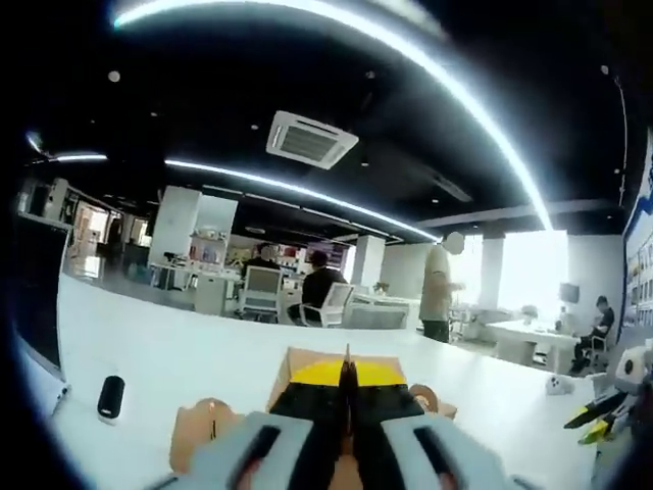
depth from camera for pixel [503, 189]
(a) 12.01 meters
(b) 7.20 meters
(c) 4.31 meters
(d) 2.58 meters
(d)
I'm trying to tell which is farther from the camera, pixel [315, 141] or pixel [397, 398].
(a) pixel [315, 141]
(b) pixel [397, 398]
(a)
Please verify whether the lens is less than 0.68 meters from pixel [458, 400].
(a) Yes
(b) No
(a)
If I'm looking through this camera, how far away is pixel [269, 304]?
(a) 2.48 meters
(b) 0.50 meters
(c) 1.45 meters
(d) 0.85 meters
(a)
What is the distance between the camera and pixel [205, 203]?
(a) 2.36 meters
(b) 3.36 meters
(b)
Where along the depth axis is pixel [384, 92], counting from the camera?
(a) 1.50 meters
(b) 3.02 meters
(a)
